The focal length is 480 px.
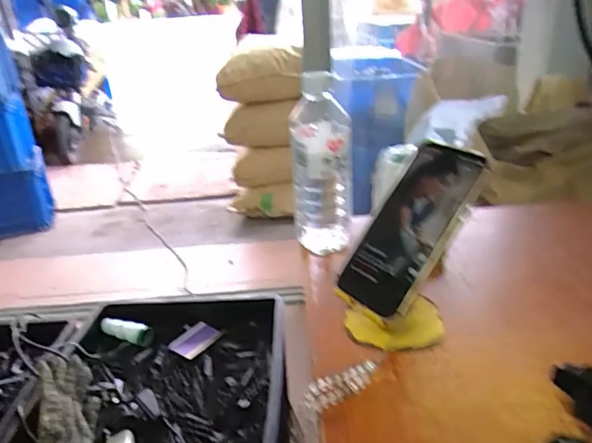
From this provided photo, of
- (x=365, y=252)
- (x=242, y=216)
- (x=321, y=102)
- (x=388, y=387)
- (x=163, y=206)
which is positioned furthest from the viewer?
(x=163, y=206)

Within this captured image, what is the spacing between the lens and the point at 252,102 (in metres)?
1.975

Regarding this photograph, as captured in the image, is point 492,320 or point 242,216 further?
point 242,216

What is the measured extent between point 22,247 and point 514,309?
2.184m

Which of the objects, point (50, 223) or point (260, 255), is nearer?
point (260, 255)

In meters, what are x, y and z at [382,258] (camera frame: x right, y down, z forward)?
(0.079, 0.034, 0.433)

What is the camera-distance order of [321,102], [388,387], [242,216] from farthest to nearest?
[242,216]
[321,102]
[388,387]

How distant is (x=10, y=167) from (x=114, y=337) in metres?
1.506

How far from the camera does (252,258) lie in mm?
1837

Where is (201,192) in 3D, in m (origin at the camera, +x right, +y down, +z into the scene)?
(-0.514, -0.157, 2.574)

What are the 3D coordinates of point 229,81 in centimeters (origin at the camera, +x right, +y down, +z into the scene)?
(-26.3, -55.0, 187.1)

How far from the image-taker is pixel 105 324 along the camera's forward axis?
998mm

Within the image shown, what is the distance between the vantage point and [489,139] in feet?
3.239

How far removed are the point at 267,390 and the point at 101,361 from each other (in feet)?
1.161

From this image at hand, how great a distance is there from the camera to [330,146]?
537mm

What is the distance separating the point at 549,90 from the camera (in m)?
1.229

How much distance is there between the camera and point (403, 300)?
1.311 feet

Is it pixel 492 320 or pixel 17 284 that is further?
pixel 17 284

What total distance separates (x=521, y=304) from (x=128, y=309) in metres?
0.819

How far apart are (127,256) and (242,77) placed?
2.812ft

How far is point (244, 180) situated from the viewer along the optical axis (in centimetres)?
221.4

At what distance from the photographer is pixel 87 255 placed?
1.969 m

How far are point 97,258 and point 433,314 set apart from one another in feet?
5.695
